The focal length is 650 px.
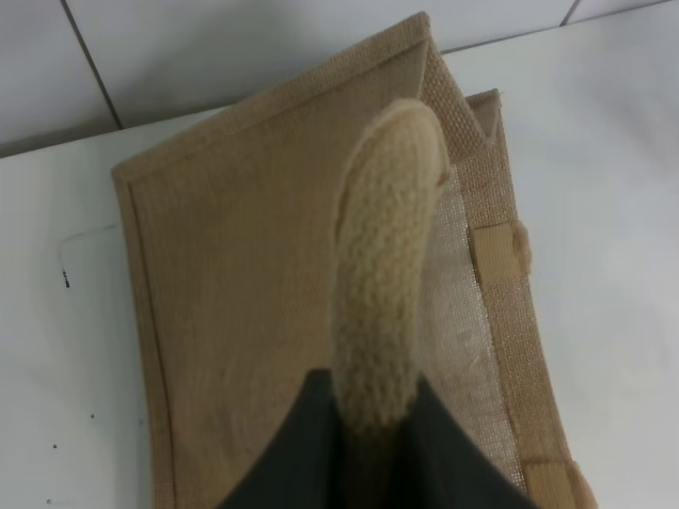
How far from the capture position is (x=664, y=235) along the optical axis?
0.471 m

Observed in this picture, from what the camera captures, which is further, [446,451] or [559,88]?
[559,88]

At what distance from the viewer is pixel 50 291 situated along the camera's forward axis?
1.490ft

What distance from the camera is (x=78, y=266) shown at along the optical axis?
0.461m

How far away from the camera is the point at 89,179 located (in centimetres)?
47.6

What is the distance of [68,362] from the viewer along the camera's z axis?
444 millimetres

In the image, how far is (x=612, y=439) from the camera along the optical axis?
0.433 meters

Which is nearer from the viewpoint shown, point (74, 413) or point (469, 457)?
point (469, 457)

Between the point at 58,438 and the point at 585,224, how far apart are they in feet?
1.279

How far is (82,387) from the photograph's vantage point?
1.449 ft

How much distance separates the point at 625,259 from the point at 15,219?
0.432m

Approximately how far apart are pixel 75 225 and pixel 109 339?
8.6cm

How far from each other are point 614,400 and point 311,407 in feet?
1.289

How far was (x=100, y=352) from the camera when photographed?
449mm

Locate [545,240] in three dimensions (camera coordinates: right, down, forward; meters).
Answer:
(0.145, -0.010, 0.457)

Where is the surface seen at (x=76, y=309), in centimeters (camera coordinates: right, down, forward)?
(-18.2, 3.8, 45.3)

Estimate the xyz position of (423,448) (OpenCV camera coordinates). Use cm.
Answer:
(1.2, 2.7, 9.1)

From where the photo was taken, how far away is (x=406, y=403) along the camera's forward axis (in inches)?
4.04

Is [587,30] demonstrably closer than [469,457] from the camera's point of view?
No

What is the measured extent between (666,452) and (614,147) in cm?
21.8

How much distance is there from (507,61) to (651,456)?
0.296 metres
